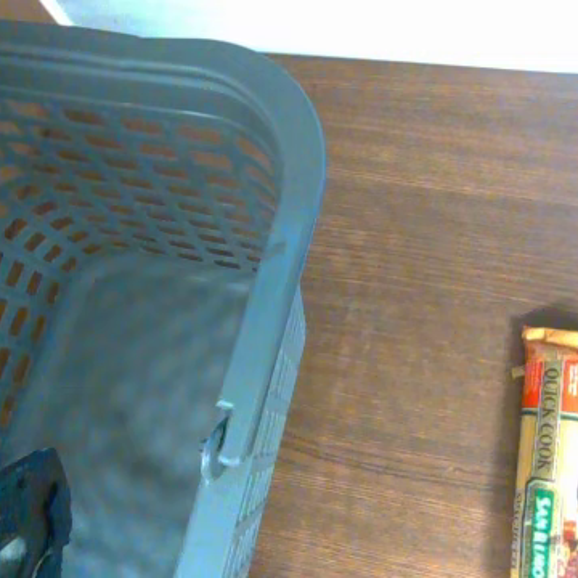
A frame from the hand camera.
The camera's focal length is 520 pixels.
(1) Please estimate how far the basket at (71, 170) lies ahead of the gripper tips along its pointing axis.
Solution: 28.5 cm
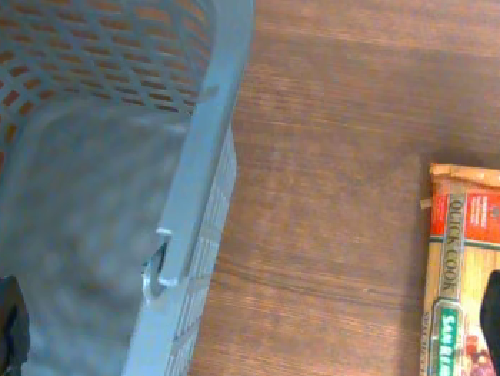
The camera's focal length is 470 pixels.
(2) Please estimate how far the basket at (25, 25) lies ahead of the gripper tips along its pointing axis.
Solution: 28.6 cm
